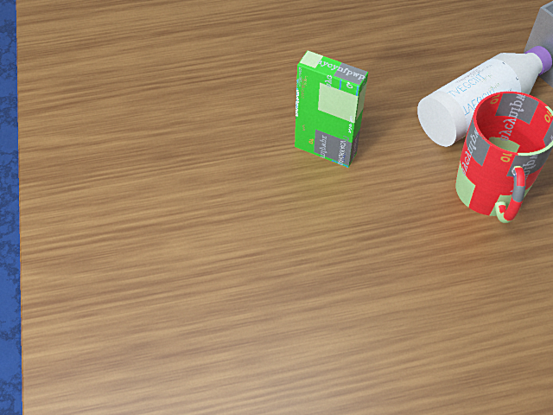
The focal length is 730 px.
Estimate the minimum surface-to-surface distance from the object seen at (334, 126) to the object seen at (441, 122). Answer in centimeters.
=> 7.7
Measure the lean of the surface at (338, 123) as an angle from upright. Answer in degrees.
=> 0
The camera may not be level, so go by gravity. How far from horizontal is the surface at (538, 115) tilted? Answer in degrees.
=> 90
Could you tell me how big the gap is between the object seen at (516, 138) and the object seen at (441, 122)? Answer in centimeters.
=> 1.7
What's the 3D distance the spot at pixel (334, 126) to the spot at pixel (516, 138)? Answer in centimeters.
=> 18.0
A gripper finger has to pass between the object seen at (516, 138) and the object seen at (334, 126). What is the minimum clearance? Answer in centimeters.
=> 10.1
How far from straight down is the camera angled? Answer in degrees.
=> 34
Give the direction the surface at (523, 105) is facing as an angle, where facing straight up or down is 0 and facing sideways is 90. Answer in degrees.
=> 90
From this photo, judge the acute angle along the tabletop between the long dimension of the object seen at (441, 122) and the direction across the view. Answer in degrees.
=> 36
